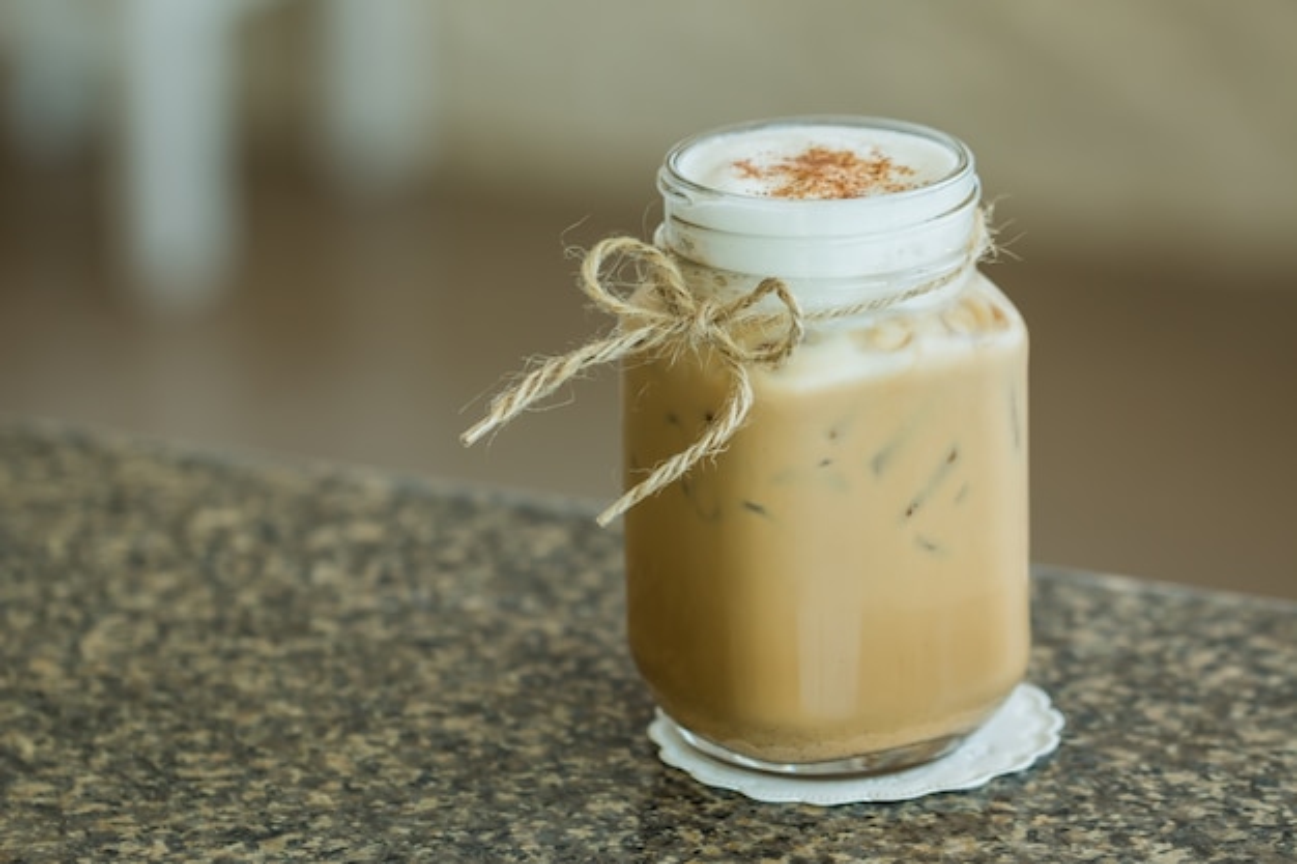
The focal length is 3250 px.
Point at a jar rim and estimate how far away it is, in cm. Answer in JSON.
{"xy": [819, 218], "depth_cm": 62.8}
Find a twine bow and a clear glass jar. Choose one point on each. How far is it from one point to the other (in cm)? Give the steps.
Twine bow: at (676, 334), depth ≈ 64.2 cm
Clear glass jar: at (836, 461), depth ≈ 64.0 cm
Gap across the image ≈ 4.0 cm
Depth gap = 64.2 - 64.0 = 0.2 cm
Total distance = √(gap across the image² + depth gap²) = √(4.0² + 0.2²) = 4.0 cm
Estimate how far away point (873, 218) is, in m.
0.631
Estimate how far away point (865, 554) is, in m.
0.647
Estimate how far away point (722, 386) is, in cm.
64.0
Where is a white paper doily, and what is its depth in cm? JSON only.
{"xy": [947, 771], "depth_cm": 67.7}
